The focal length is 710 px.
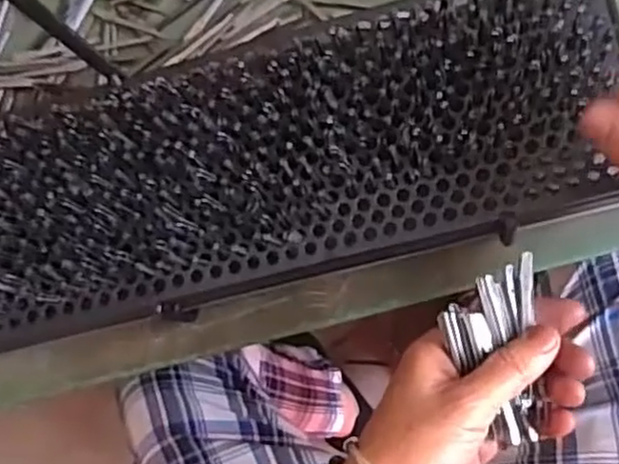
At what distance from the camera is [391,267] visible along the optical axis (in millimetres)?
458

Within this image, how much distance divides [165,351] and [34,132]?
161 mm

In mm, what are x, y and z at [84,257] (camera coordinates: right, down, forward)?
(-130, 17, 434)

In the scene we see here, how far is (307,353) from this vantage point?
915 mm

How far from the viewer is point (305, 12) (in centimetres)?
51.4

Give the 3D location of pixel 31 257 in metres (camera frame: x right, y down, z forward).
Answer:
(-0.163, 0.018, 0.443)

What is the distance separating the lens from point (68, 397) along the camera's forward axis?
117.2 centimetres

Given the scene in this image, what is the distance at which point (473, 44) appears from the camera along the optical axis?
0.401 m

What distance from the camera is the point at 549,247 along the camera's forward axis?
1.455 ft

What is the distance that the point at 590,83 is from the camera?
1.243ft

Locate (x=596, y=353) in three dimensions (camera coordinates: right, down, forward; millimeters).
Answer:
(211, 89, 493)

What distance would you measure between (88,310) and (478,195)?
9.57 inches

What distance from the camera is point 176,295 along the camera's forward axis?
0.429 meters

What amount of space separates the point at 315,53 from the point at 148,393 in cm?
32.4

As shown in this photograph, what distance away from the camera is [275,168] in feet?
1.375
